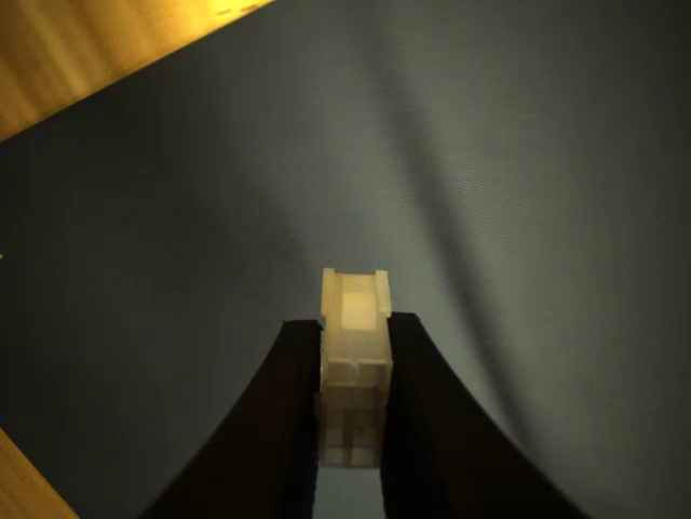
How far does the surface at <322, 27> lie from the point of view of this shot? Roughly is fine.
The camera is 20 centimetres from the surface at <322, 27>.

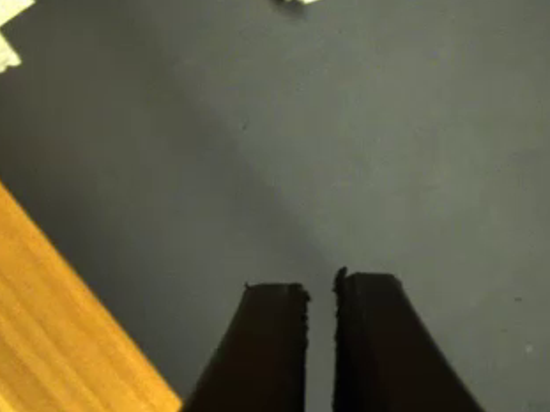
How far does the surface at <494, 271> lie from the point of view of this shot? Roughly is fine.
The camera is 31 centimetres from the surface at <494, 271>.

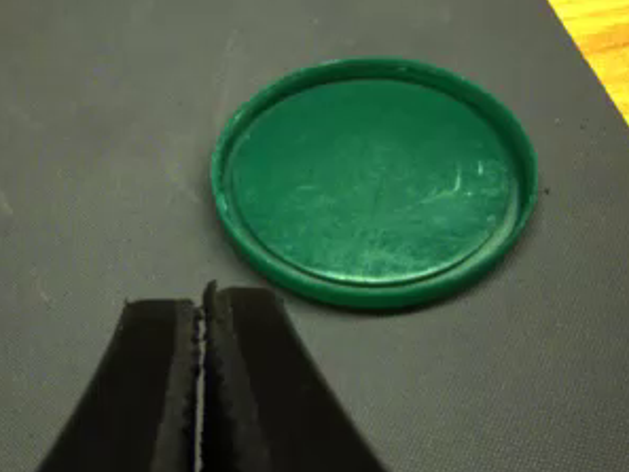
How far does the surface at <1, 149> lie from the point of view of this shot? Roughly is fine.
The camera is 36 centimetres from the surface at <1, 149>.

